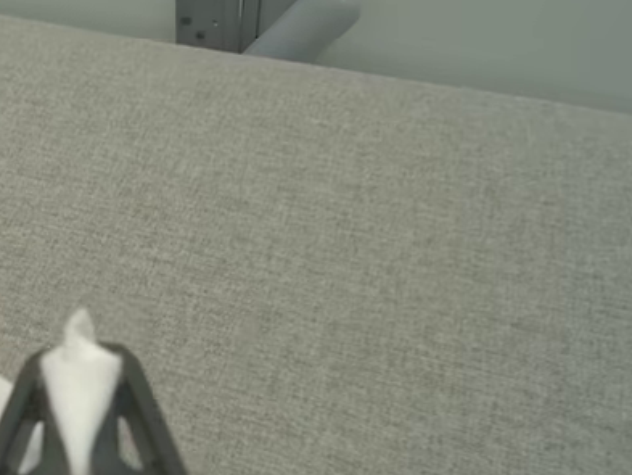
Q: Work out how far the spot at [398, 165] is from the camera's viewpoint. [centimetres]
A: 27.4cm
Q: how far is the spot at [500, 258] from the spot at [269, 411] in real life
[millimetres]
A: 85mm
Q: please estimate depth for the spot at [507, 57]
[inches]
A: 25.2in
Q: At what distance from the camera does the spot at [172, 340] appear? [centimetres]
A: 21.7cm
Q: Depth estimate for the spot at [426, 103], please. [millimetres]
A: 294mm
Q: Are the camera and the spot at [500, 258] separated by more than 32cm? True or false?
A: false
